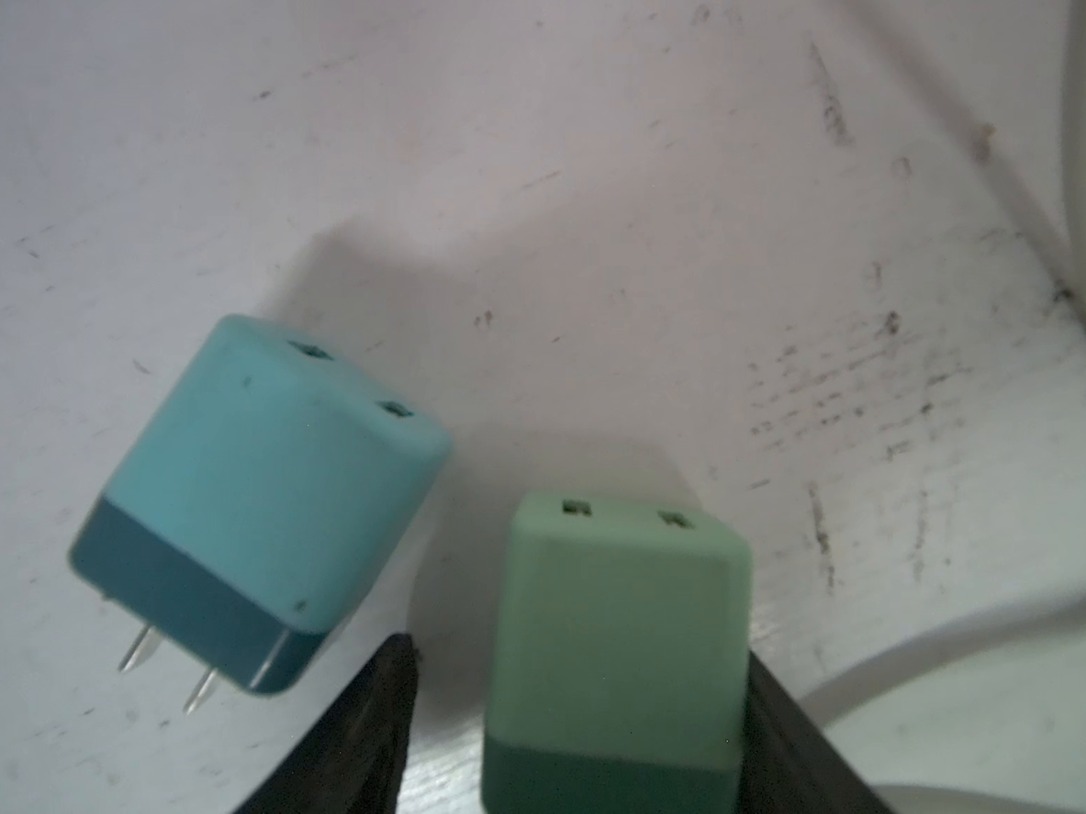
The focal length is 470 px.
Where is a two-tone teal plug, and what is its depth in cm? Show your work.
Position in the image: (259, 501)
Edge pixels: (132, 448), (361, 599)
Apparent span = sqrt((361 - 132)^2 + (599 - 448)^2) = 274 px
Real span ≈ 4.1 cm
Distance = focal length * real span / apparent span = 470 * 4.1 / 274 = 7.0 cm
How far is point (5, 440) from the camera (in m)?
0.098
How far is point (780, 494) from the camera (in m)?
0.098
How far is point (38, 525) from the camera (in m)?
0.098
